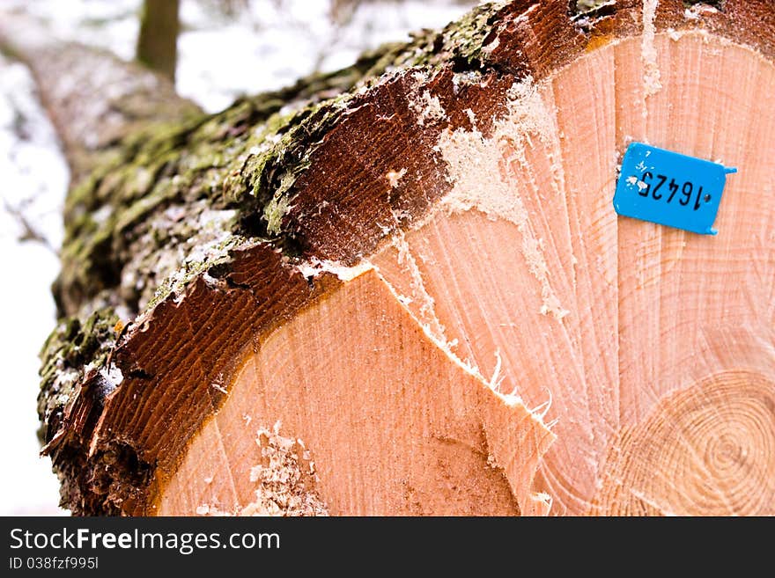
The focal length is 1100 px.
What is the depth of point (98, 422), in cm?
31.6
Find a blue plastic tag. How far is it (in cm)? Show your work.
Position in the image: (670, 188)
Endpoints: (619, 176), (720, 201)
Span in the image = √((720 - 619)² + (201 - 176)²) = 104 px
Actual span ≈ 3.2 cm
Depth = focal length × actual span / span in the image = 1100 × 3.2 / 104 = 33.8 cm
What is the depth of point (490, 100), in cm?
32.6
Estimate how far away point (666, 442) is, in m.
0.347
